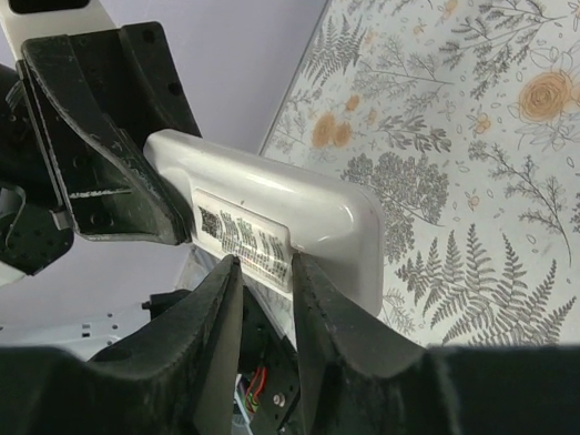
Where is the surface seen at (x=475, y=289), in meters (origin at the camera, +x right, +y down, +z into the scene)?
(0.143, 0.055, 0.379)

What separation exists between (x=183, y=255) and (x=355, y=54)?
47.9cm

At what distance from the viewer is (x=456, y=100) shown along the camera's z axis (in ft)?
1.432

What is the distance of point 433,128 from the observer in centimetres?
45.2

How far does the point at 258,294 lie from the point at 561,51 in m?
0.436

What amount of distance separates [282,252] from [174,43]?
0.619 metres

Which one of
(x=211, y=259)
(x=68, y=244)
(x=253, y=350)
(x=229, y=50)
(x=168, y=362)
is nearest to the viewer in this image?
(x=168, y=362)

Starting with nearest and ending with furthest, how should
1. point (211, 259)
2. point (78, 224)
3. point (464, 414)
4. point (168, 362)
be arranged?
1. point (464, 414)
2. point (168, 362)
3. point (78, 224)
4. point (211, 259)

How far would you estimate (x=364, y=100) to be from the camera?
0.546 metres

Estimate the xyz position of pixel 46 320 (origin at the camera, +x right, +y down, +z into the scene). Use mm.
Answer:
(-418, 176, 805)

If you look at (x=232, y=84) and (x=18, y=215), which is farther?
(x=232, y=84)

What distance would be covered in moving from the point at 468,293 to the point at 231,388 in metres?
0.309

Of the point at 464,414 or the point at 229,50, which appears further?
the point at 229,50

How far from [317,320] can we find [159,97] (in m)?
0.179

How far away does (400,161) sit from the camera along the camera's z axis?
478 mm

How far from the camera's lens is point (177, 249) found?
0.858 metres

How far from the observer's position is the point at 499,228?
0.374 m

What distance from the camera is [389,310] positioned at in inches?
17.55

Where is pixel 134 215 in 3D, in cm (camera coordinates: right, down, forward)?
(-7.2, -0.1, 21.8)

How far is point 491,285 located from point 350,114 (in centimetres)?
27.1

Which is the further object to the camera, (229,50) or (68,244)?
(229,50)

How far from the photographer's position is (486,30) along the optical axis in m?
0.426

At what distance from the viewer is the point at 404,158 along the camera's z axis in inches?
18.69
